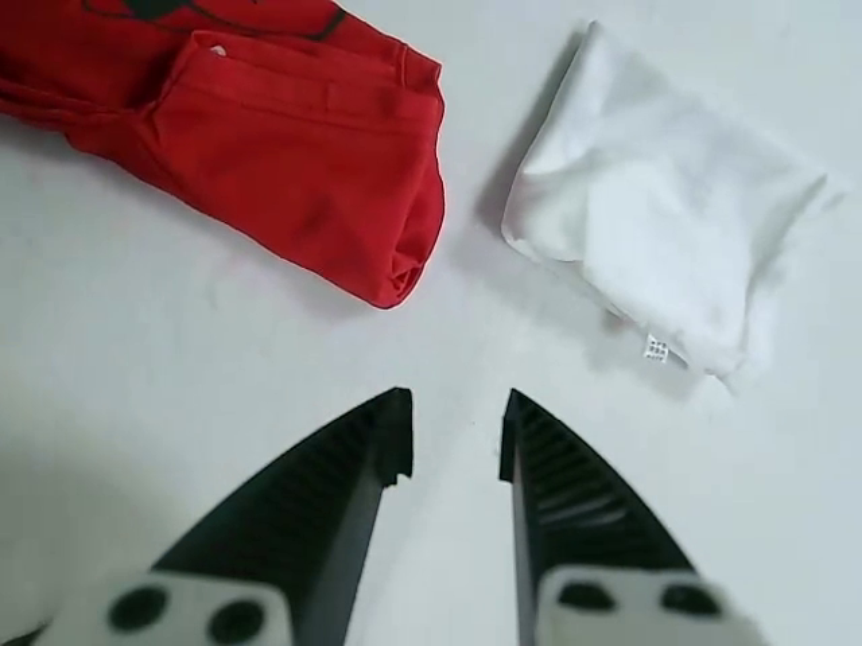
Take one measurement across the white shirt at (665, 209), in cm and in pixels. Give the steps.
Physical size ~ 15.5 cm
Endpoints: (541, 129), (773, 278)
Size in pixels = sqrt((773 - 541)**2 + (278 - 129)**2) = 276 px
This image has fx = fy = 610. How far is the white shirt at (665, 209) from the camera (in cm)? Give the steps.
Distance = focal length * physical size / size in pixels = 610 * 15.5 / 276 = 34.3 cm
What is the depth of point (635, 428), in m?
0.327
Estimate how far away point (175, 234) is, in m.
0.267
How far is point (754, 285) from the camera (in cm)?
33.3
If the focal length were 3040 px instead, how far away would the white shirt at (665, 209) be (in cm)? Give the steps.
Distance = focal length * physical size / size in pixels = 3040 * 15.5 / 276 = 170.7 cm
